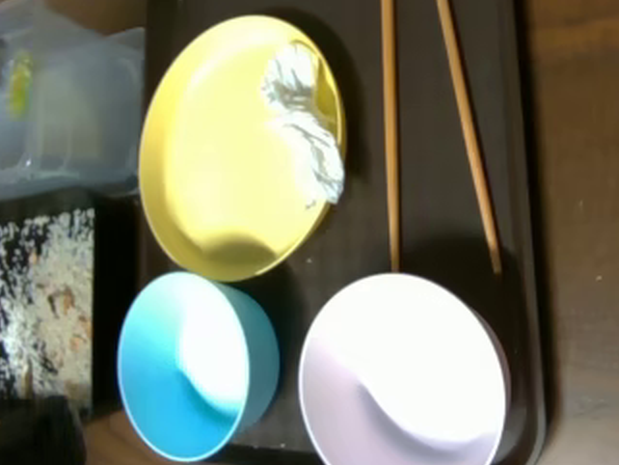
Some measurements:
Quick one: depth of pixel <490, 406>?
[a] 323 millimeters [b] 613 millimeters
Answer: [a]
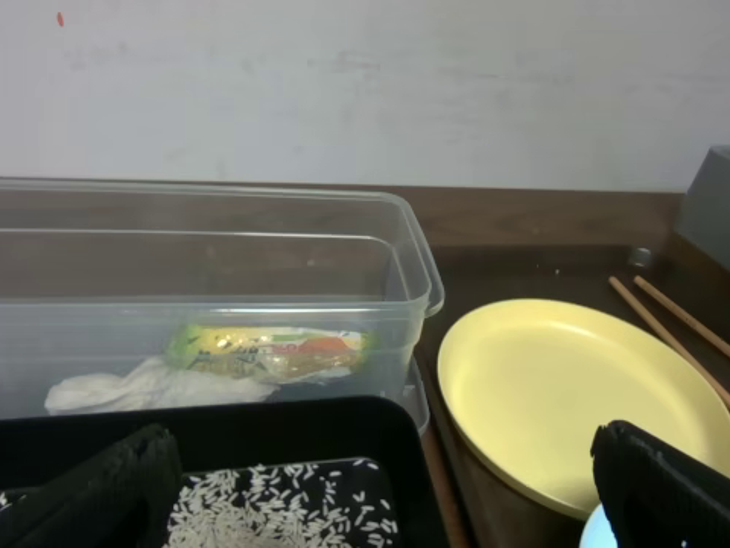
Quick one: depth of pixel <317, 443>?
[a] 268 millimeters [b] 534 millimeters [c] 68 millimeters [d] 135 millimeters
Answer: [a]
